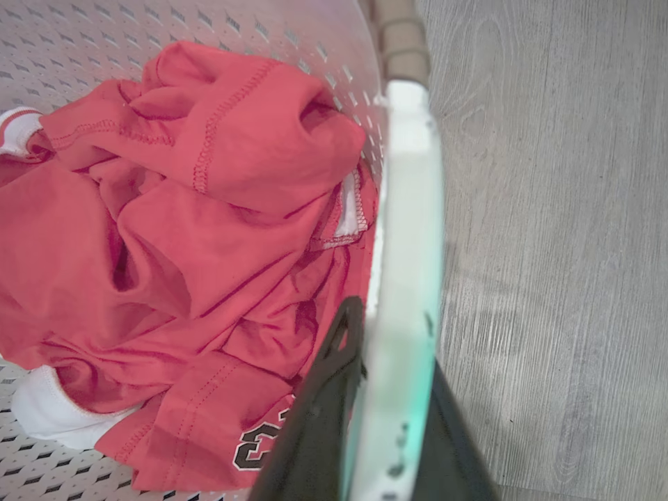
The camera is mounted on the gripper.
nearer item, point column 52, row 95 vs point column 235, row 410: point column 235, row 410
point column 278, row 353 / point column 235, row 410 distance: 3.0 cm
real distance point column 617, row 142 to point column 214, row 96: 42.7 cm
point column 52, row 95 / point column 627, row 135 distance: 50.6 cm
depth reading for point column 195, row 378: 16.3 cm
